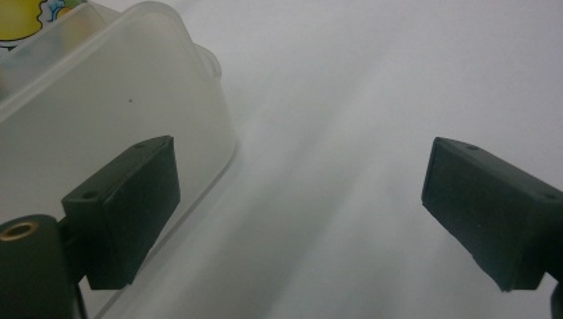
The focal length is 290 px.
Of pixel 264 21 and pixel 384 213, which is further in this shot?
pixel 264 21

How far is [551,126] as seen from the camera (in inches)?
5.31

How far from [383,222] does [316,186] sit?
33 millimetres

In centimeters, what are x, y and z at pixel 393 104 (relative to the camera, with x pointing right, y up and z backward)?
(6.2, 3.0, -15.6)

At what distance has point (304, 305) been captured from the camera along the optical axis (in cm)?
10.9

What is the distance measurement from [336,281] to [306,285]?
0.039 ft

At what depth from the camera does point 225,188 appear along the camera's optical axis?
0.143 m

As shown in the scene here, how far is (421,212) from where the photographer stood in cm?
12.2

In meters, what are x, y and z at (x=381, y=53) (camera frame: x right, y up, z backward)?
(0.063, 0.065, -0.178)

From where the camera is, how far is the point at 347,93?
0.541 feet

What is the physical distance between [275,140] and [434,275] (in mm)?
94

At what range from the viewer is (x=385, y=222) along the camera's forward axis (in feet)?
0.400

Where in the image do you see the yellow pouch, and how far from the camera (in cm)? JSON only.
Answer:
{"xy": [25, 16], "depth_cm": 12.5}

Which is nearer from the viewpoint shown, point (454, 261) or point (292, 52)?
point (454, 261)

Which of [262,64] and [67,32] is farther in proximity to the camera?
[262,64]

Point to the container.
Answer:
(113, 100)

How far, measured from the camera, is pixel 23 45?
0.124 m

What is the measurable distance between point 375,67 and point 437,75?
35 mm

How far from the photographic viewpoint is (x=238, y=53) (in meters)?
0.199
